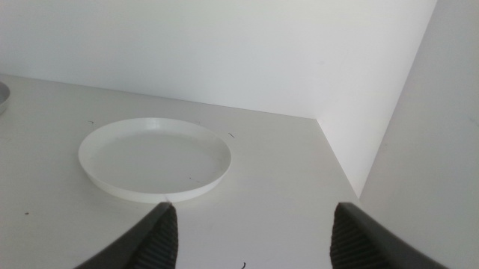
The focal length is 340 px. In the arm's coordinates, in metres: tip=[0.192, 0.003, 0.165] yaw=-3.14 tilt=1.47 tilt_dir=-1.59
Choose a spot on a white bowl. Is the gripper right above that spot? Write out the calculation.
White bowl: pixel (156, 158)
Spot straight below the gripper: below the picture
Gap right in the picture ≈ -0.094 m
Gap up in the picture ≈ 0.296 m
Picture right, in the arm's axes = (cos(yaw), sin(yaw)) = (cos(-3.14), sin(-3.14)) = (-1.000, -0.002)
Picture up, in the arm's axes = (-sin(yaw), cos(yaw)) = (0.002, -1.000)
Move = gap right × picture right + gap up × picture up = -0.094 × (-1.000, -0.002) + 0.296 × (0.002, -1.000) = (0.095, -0.296) m
Target = tip + move = (0.192, 0.003) + (0.095, -0.296) = (0.287, -0.293) m
Length of the move = √(0.095² + (-0.296)²) = 0.311 m
Lined up (within 0.02 m)? 0.311 ≥ 0.02, so no
